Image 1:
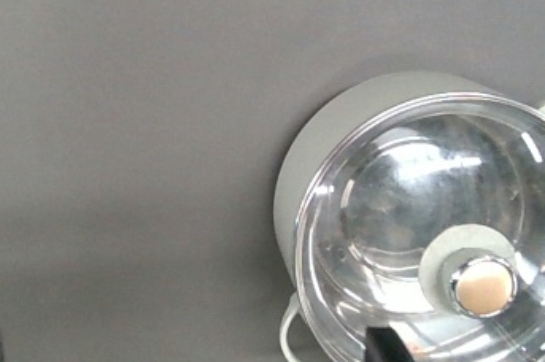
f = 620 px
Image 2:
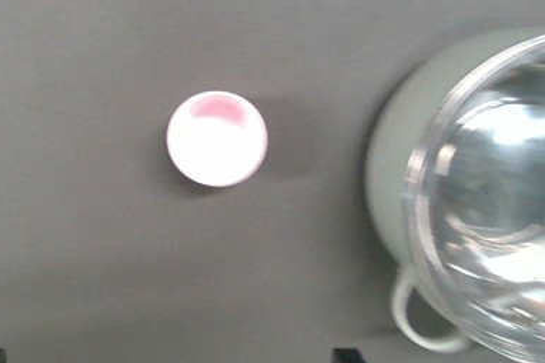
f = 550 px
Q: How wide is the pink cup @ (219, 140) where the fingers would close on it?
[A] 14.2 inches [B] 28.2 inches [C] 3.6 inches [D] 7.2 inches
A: C
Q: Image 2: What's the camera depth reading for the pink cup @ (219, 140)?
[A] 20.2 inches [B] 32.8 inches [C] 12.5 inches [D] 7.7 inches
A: A
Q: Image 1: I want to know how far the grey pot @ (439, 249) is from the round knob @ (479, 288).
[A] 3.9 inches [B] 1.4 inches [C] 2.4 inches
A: B
